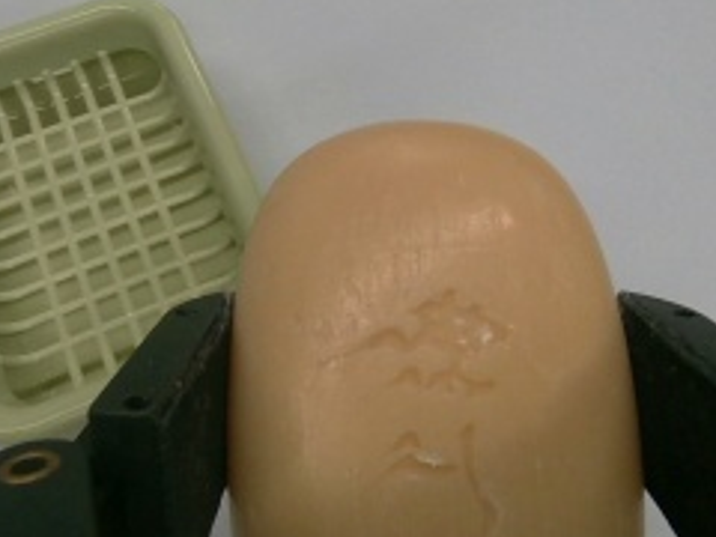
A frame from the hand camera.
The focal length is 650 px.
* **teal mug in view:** No.
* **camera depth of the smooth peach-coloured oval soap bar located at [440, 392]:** 75 mm.
